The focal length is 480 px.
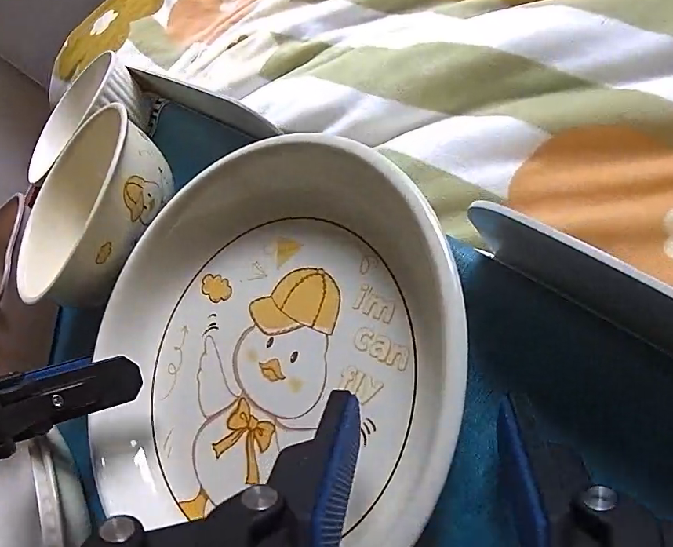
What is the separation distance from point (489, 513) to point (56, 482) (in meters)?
0.21

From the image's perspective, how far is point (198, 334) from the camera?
0.662ft

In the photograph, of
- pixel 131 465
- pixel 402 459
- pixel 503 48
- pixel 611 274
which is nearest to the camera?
pixel 611 274

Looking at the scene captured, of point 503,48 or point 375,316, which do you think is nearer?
point 375,316

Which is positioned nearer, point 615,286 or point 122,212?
point 615,286

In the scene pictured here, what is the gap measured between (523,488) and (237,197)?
158 mm

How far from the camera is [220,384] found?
0.606ft

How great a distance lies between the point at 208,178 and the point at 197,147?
8.2cm

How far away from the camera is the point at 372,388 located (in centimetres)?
14.6

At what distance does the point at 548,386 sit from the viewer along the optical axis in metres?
0.12

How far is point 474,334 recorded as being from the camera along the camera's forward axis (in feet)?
0.44

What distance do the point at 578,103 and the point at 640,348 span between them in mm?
292

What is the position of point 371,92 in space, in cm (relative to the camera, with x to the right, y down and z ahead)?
(2.9, -17.5, 44.3)

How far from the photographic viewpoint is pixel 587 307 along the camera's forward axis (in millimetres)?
115

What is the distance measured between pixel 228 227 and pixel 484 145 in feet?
0.79

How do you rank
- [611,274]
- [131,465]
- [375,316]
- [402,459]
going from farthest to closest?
[131,465] → [375,316] → [402,459] → [611,274]

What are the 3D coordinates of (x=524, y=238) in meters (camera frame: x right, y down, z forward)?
(0.046, -0.009, 0.111)

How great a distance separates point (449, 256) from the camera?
0.383ft

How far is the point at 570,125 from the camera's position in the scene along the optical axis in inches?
12.83

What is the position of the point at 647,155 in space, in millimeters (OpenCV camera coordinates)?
(222, -89, 288)

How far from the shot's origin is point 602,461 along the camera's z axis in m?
0.10

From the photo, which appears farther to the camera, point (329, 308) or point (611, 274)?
point (329, 308)

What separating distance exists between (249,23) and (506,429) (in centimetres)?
76.9
